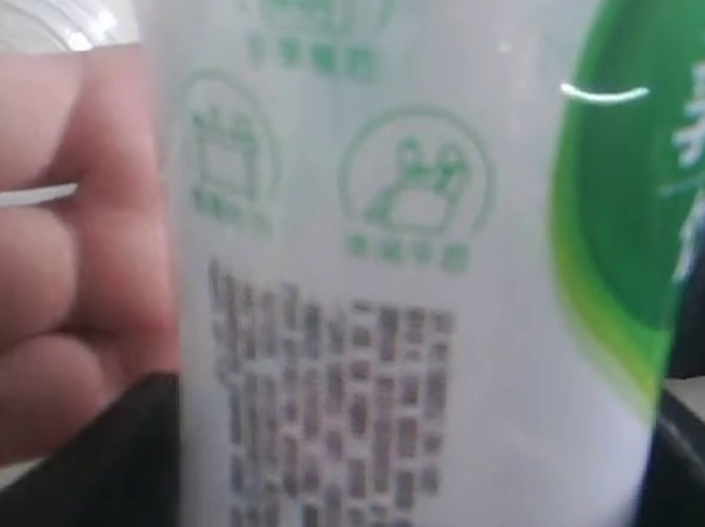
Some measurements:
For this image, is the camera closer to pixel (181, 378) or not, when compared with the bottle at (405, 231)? no
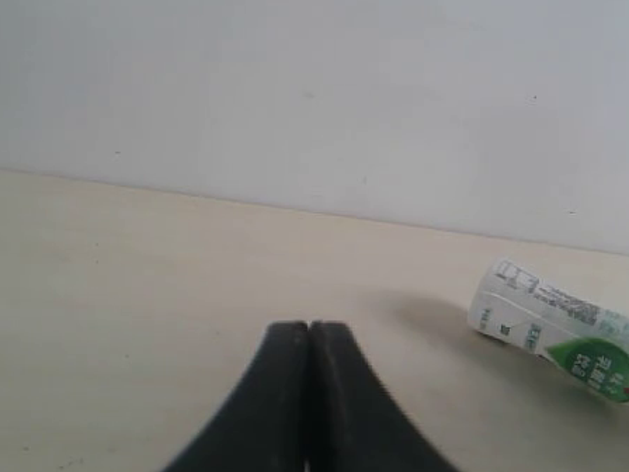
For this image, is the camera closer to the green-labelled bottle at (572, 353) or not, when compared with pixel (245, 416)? no
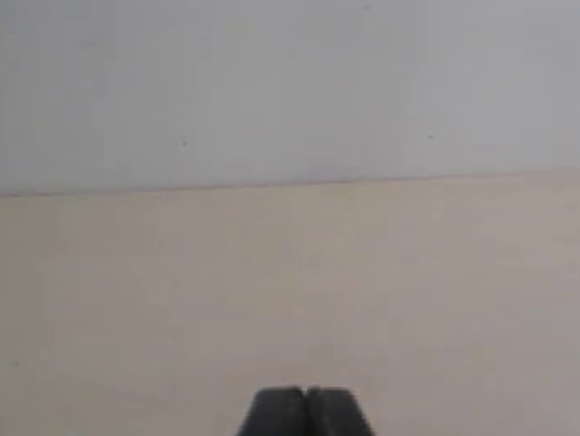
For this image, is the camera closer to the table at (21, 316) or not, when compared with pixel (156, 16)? yes
